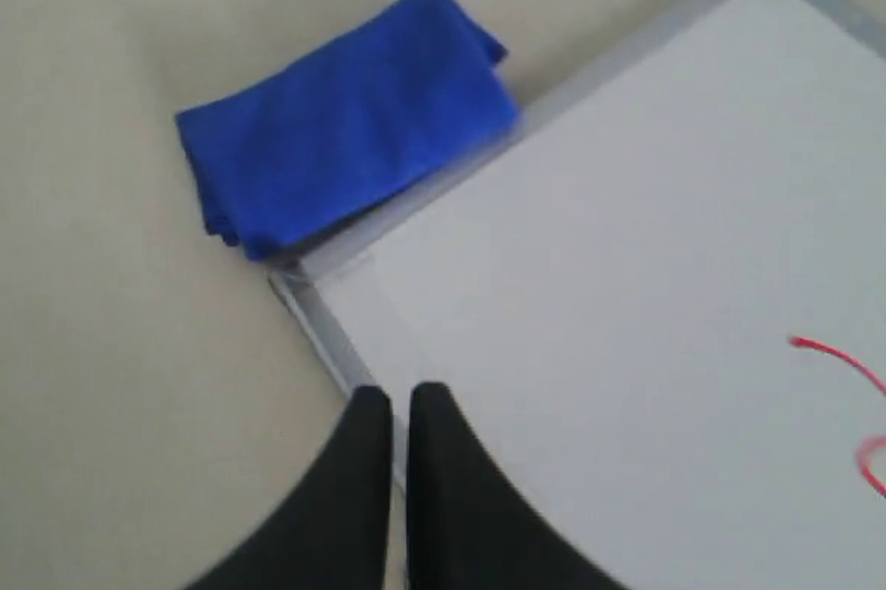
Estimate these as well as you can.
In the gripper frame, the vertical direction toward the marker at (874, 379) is down.
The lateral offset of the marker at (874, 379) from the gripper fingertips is 18.0cm to the right.
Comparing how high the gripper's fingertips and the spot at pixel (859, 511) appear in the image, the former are higher.
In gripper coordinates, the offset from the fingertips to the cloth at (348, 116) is 2.2cm to the left, 0.8cm up and 23.1cm forward.
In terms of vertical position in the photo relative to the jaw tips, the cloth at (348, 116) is further up.
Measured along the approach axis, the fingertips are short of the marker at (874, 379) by 14.3cm.
